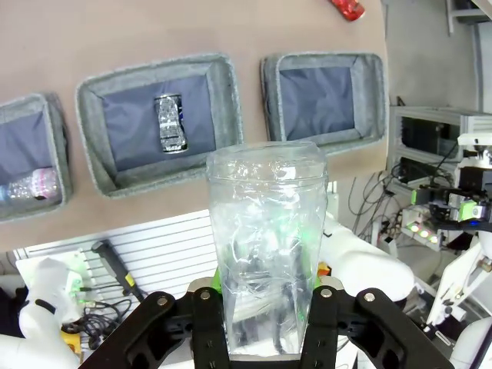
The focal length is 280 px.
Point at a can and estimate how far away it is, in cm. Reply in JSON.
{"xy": [167, 104], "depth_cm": 47.6}
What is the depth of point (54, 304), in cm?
52.8
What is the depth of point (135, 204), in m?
0.562
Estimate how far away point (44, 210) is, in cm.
43.2
